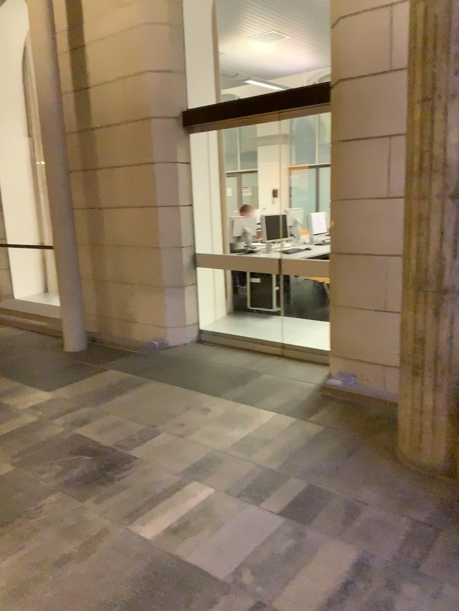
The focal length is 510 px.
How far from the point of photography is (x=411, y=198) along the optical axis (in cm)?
234

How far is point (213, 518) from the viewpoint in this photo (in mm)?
2256

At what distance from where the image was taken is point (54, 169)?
15.4ft

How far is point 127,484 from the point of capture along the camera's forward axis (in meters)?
2.55

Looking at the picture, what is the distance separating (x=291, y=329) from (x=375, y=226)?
62.8 inches

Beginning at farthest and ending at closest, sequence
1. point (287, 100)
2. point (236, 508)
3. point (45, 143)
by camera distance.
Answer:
point (45, 143) → point (287, 100) → point (236, 508)

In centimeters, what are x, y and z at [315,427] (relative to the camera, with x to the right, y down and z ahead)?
(53, 78, 310)

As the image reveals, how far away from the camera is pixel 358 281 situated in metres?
3.63

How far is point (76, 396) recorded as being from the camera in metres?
3.74

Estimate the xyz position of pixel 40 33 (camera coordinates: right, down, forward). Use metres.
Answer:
(-1.64, -2.32, 4.45)

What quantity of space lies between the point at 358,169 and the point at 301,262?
1.02 metres

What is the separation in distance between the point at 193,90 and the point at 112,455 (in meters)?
3.39

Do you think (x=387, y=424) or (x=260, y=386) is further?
(x=260, y=386)

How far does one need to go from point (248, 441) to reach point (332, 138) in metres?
2.15

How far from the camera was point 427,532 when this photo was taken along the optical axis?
6.88 feet

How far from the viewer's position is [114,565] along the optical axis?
6.53 feet

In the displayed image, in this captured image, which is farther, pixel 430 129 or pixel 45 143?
pixel 45 143

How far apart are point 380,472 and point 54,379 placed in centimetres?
267

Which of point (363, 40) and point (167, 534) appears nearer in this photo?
point (167, 534)

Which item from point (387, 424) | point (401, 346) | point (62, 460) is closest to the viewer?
point (401, 346)

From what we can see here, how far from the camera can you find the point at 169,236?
482 cm

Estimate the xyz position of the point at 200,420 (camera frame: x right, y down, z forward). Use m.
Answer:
(-0.18, 0.78, 3.25)

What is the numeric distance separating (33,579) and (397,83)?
3247mm
